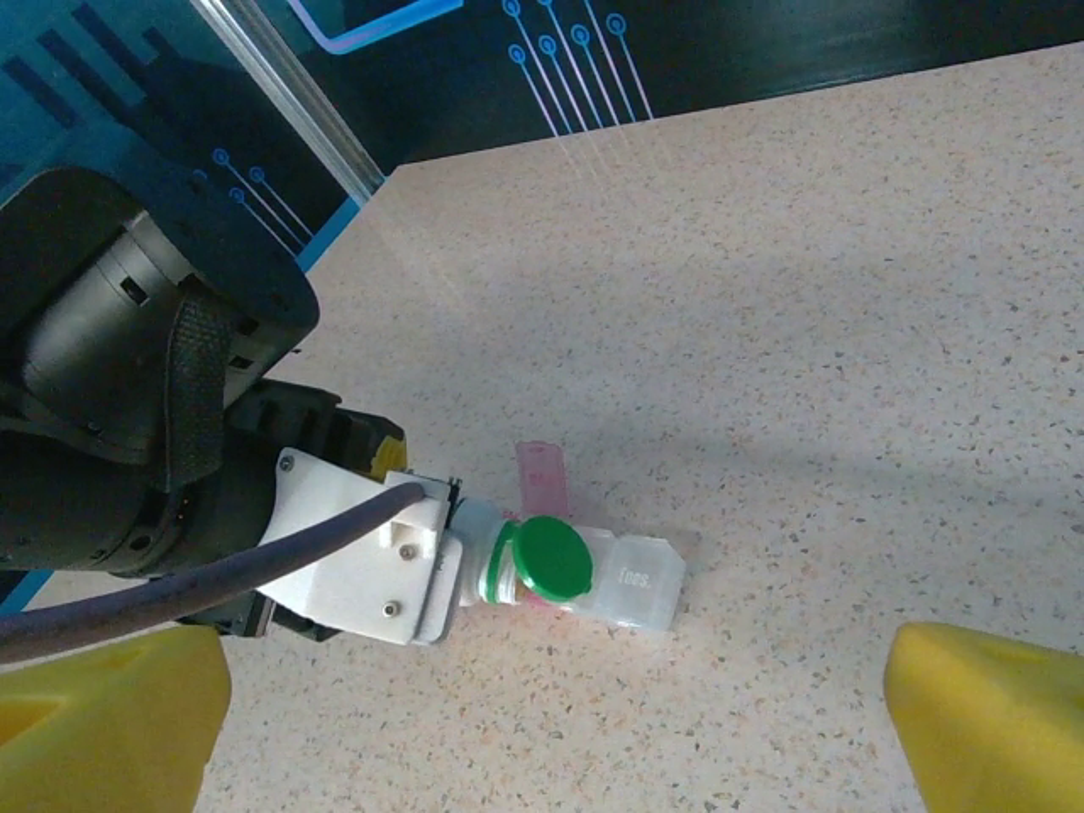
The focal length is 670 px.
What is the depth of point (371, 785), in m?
0.316
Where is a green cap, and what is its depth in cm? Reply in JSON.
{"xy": [551, 554], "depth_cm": 28.1}
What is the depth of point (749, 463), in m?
0.326
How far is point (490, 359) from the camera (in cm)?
48.1
